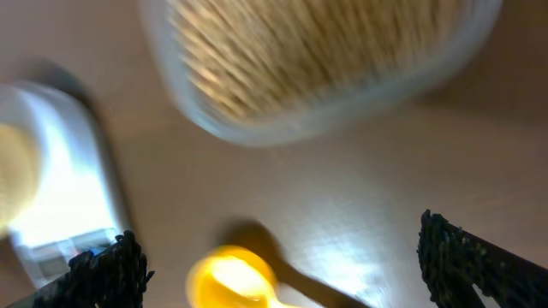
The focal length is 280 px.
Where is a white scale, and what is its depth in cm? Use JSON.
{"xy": [73, 221], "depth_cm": 27.8}
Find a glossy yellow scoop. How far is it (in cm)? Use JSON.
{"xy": [231, 282], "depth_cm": 22.7}
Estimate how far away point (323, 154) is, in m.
0.208
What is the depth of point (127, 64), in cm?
26.4
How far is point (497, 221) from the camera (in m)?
0.174
